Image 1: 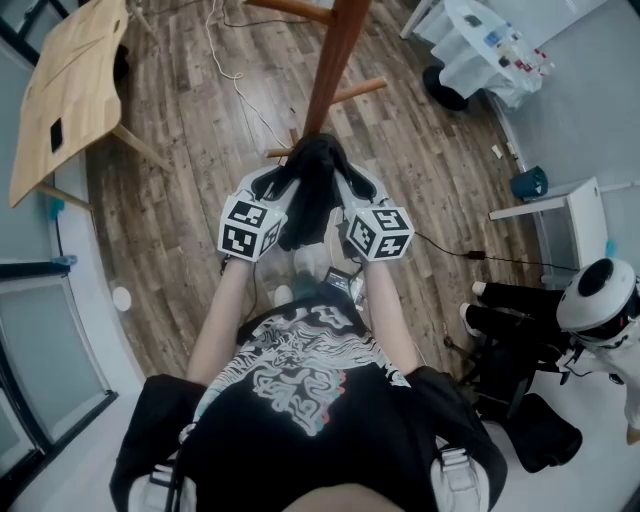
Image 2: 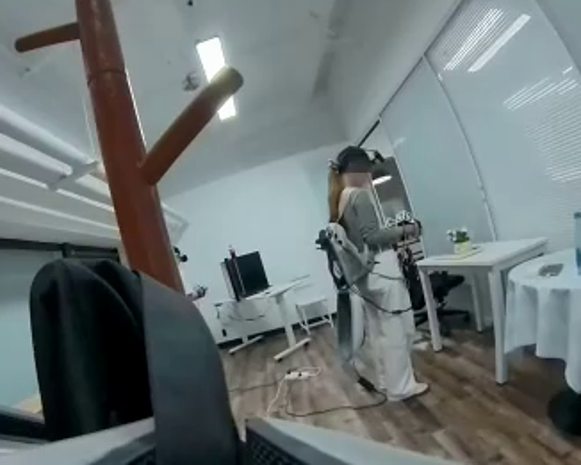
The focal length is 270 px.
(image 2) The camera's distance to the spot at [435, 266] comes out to 6 feet.
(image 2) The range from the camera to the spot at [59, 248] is 6 feet.
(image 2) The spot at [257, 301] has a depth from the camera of 12 feet.
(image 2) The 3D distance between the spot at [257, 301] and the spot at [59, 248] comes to 9 feet.
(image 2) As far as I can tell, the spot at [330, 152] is 15 feet from the camera.
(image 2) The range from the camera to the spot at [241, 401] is 7 feet.
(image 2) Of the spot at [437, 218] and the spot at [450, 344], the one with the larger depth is the spot at [437, 218].
